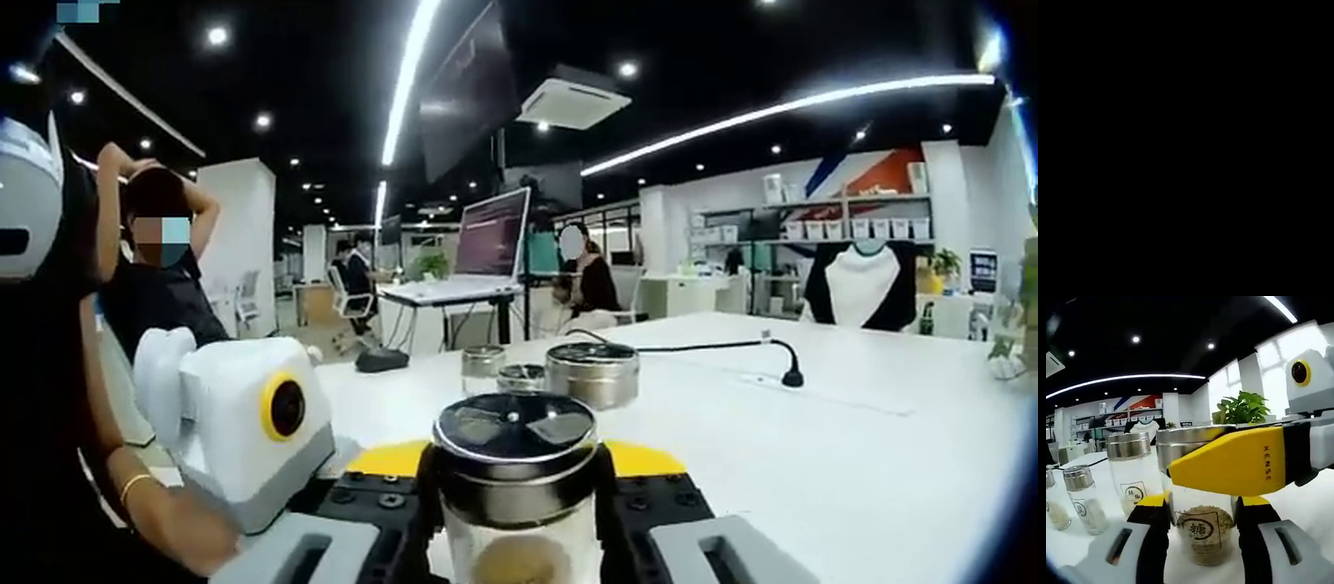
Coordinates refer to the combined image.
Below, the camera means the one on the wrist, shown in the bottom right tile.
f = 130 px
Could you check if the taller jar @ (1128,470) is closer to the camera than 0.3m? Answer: Yes
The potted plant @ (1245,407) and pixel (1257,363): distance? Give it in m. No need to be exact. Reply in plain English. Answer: approx 2.3m
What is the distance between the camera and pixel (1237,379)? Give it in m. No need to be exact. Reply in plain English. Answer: Its depth is about 2.9m.
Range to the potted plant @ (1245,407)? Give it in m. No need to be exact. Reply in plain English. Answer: It's roughly 0.7m from the lens.
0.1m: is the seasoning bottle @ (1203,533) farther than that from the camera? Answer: No
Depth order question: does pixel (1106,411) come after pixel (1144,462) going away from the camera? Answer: Yes
